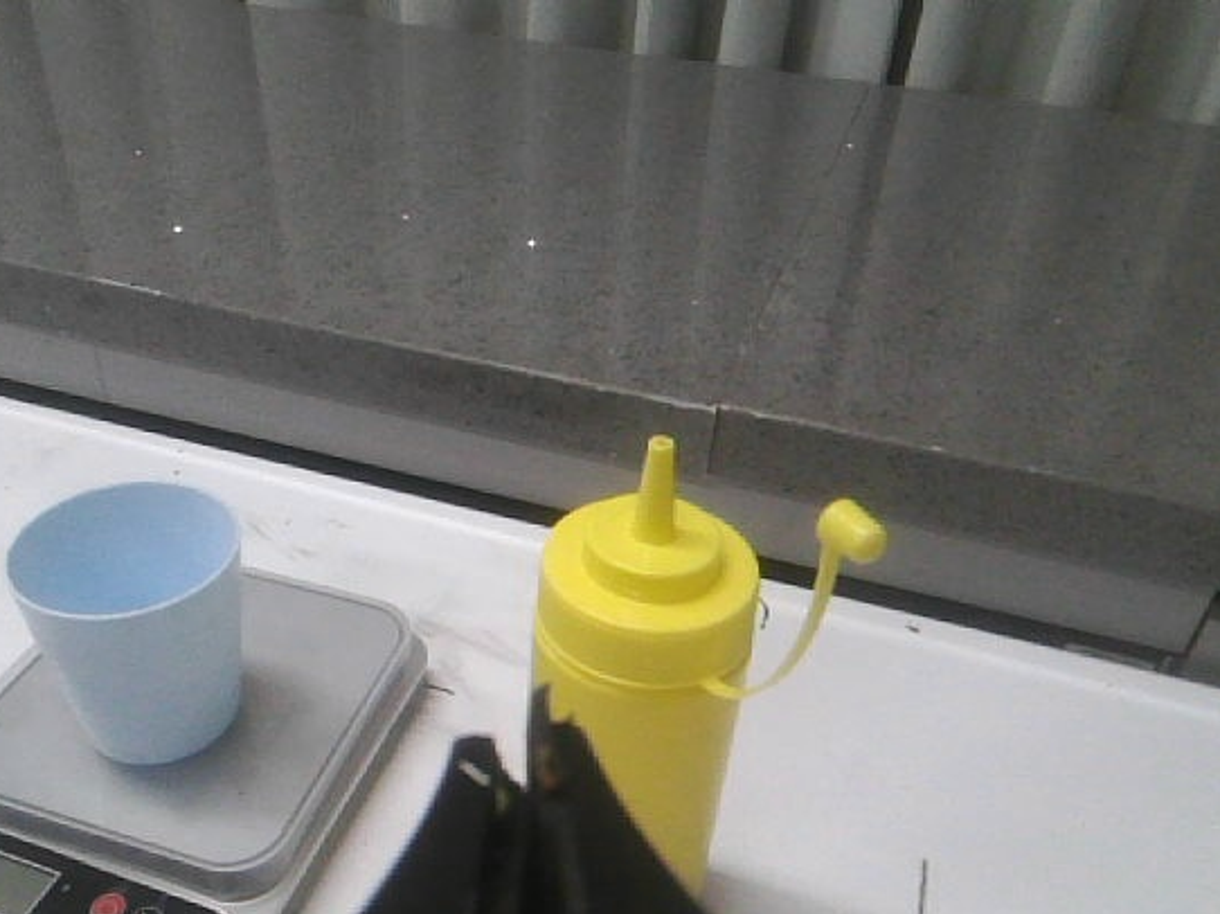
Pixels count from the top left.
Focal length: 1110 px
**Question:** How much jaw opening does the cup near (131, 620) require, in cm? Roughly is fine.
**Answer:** roughly 7 cm

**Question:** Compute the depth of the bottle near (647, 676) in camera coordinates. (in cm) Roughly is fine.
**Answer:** Close to 30 cm.

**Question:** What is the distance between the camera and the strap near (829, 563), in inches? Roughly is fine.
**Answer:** It's roughly 10 in from the lens.

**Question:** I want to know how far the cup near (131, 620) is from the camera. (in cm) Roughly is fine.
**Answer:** About 34 cm from the camera.

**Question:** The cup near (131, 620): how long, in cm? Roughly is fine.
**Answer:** 10 cm.

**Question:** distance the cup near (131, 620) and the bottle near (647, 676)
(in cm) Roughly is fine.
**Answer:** My estimate is 16 cm.

